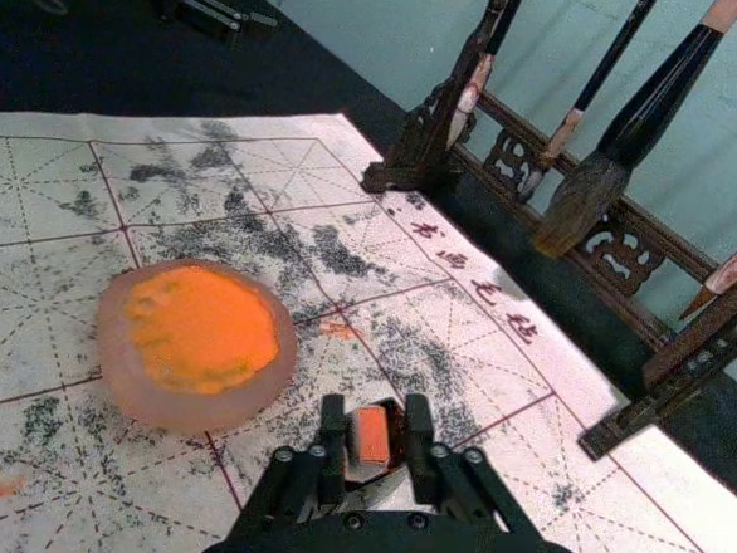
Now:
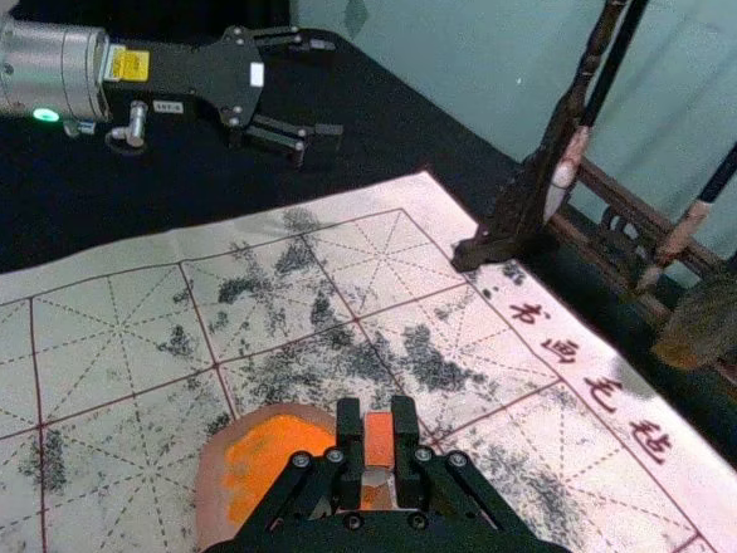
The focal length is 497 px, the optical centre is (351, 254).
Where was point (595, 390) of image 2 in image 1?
[479, 289]
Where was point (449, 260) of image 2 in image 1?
[359, 183]
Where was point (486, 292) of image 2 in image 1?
[390, 210]
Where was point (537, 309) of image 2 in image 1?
[434, 229]
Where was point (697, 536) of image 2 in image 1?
[552, 393]
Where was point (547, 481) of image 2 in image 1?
[436, 348]
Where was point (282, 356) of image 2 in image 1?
[193, 230]
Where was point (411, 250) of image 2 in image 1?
[325, 170]
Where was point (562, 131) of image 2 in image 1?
[469, 62]
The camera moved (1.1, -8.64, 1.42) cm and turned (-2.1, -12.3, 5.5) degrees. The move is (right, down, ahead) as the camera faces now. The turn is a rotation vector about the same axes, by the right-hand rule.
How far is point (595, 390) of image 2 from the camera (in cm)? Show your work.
In image 1: (479, 289)
Lens distortion: small
With the camera's turn undone = (479, 289) rotated by (2.1, 12.3, -5.5) degrees = (603, 254)
Parallax in y = 254 - 390 = -136 px
Pixels from centre = 254 - 254 = 0 px
Depth = (focal length · move down - pixels from centre · move ahead) / parallax = (497 · (-8.64) - 0 · 1.42) / (-136) = (-4294.08 - 0) / (-136) = -4294.08 / (-136) = 31.6 cm
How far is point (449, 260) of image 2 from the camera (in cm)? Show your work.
In image 1: (359, 183)
Lens distortion: small
With the camera's turn undone = (359, 183) rotated by (2.1, 12.3, -5.5) degrees = (460, 157)
Parallax in y = 157 - 260 = -103 px
Pixels from centre = 157 - 254 = -97 px
Depth = (focal length · move down - pixels from centre · move ahead) / parallax = (497 · (-8.64) - (-97) · 1.42) / (-103) = (-4294.08 - (-137.74)) / (-103) = -4156.34 / (-103) = 40.4 cm
